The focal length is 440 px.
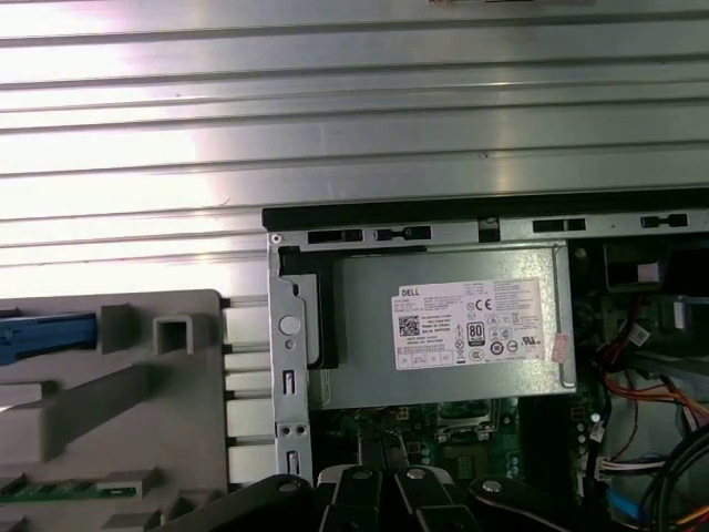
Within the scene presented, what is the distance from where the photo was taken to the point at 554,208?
217 mm

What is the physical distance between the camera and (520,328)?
224 mm

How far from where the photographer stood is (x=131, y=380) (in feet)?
1.125

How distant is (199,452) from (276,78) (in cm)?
33.0

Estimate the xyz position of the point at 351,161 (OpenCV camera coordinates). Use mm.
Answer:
(-3, -96, 385)

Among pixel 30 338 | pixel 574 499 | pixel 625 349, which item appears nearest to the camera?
pixel 30 338

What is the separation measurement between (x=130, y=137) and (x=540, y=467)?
44.7 centimetres

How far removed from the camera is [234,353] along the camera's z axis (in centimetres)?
37.7

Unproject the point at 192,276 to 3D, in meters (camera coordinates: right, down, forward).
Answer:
(-0.141, 0.005, 0.378)

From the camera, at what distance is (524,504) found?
0.099 m

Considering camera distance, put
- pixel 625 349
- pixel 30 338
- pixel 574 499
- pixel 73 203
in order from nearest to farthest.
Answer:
pixel 30 338, pixel 625 349, pixel 574 499, pixel 73 203

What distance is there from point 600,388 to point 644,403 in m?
0.040

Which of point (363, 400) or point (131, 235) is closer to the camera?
point (363, 400)

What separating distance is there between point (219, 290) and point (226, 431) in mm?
120

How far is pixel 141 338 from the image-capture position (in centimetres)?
37.0

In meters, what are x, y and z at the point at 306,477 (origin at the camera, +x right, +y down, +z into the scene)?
(-0.023, 0.096, 0.204)

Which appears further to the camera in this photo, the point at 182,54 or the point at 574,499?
the point at 182,54

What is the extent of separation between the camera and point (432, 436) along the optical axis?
1.175 feet

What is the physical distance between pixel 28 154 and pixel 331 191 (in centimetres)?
26.8

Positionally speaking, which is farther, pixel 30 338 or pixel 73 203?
pixel 73 203

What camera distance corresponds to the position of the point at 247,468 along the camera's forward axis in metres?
0.373

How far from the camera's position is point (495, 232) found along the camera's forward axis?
0.710 ft

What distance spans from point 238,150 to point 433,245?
236 mm
